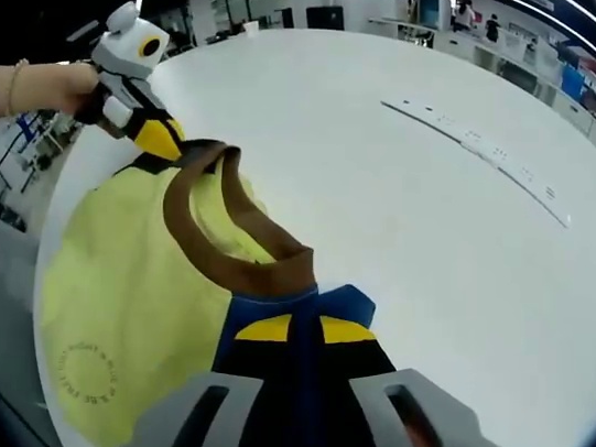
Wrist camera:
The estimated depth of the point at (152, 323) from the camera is 121 millimetres.
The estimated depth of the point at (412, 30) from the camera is 2121 millimetres.
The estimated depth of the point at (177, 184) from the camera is 159 millimetres.
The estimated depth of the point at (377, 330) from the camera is 117 millimetres.
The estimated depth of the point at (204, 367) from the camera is 104 millimetres.
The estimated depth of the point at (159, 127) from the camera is 174 millimetres.
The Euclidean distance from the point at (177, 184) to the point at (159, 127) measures 71 millimetres.
